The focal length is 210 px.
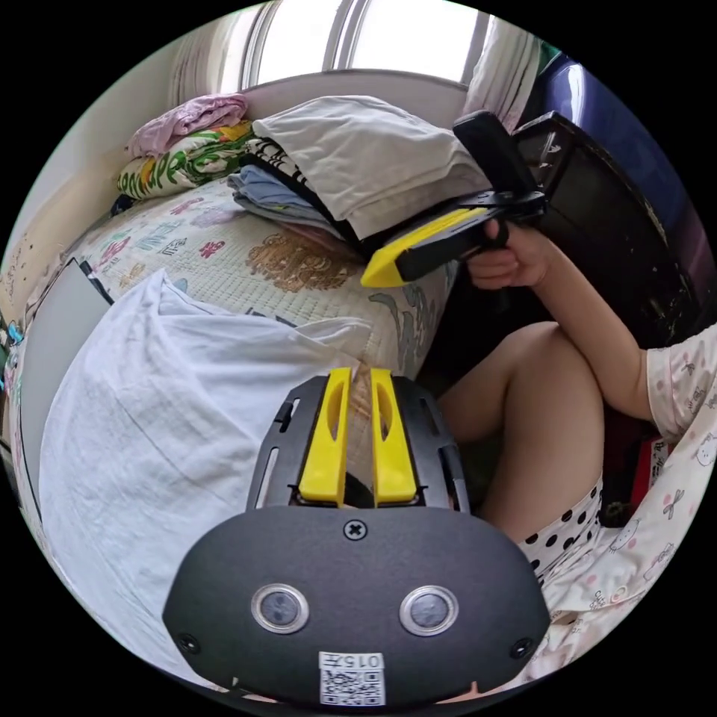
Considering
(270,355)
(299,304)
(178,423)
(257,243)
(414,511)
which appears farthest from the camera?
(257,243)

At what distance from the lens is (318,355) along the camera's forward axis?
0.909 feet

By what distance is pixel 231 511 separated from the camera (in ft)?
0.486

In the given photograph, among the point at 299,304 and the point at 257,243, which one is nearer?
the point at 299,304

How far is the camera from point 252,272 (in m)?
0.354

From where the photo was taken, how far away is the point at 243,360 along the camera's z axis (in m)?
0.254

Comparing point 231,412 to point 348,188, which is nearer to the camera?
point 231,412

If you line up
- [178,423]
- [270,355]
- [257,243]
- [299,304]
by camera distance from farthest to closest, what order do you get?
[257,243], [299,304], [270,355], [178,423]

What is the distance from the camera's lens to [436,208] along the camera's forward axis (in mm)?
344

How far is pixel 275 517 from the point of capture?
0.158 ft

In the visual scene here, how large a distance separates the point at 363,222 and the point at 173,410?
0.385 meters

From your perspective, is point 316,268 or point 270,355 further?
point 316,268

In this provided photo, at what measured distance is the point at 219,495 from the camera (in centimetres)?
15.1

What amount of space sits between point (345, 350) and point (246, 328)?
15.2 cm

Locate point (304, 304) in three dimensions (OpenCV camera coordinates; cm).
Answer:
(-9.2, -10.2, 32.7)

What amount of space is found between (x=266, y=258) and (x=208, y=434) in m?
0.360

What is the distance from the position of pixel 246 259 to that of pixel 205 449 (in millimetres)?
381

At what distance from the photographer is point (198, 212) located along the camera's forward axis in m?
0.516

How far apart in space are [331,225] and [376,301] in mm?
187

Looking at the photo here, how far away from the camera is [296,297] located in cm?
33.2

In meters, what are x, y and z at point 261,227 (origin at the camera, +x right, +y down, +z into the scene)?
(-0.262, -0.366, 0.444)

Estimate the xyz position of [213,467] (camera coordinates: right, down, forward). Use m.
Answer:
(-0.142, 0.098, 0.161)

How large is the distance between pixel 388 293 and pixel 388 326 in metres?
0.071
